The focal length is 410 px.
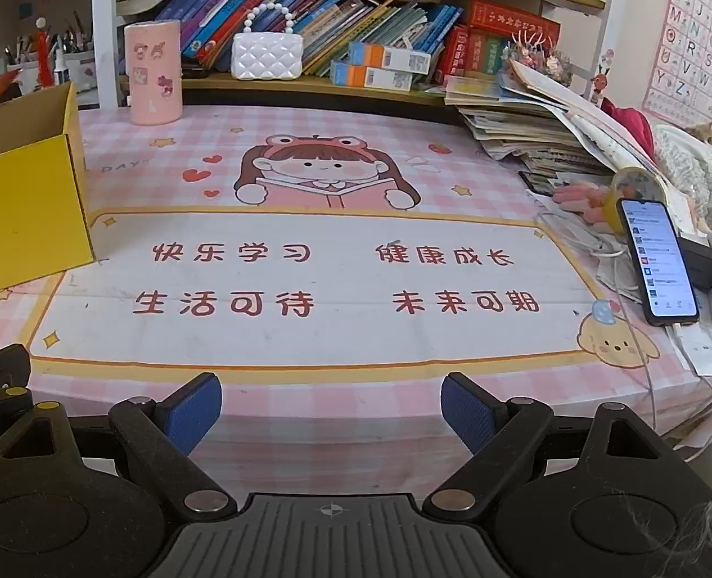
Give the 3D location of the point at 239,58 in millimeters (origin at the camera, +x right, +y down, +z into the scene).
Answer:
(-192, -391, 617)

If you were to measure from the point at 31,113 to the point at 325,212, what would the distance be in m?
0.365

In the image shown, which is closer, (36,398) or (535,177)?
(36,398)

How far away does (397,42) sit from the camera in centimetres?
69.2

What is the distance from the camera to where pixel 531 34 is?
2.281 ft

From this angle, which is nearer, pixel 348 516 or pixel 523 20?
pixel 348 516

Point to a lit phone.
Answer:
(658, 261)

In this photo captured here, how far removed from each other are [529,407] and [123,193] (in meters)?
0.440

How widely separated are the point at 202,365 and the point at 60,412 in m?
0.187

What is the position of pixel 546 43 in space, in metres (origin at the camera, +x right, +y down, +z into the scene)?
(0.406, -0.503, 0.701)

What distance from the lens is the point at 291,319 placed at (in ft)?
0.974

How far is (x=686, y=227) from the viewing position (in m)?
0.495

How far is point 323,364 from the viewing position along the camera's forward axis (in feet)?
0.890

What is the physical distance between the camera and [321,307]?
31.1 cm

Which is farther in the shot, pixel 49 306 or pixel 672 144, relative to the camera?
pixel 672 144

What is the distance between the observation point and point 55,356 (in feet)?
0.759

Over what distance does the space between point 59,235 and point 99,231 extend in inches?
2.68

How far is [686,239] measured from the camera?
42.6 centimetres
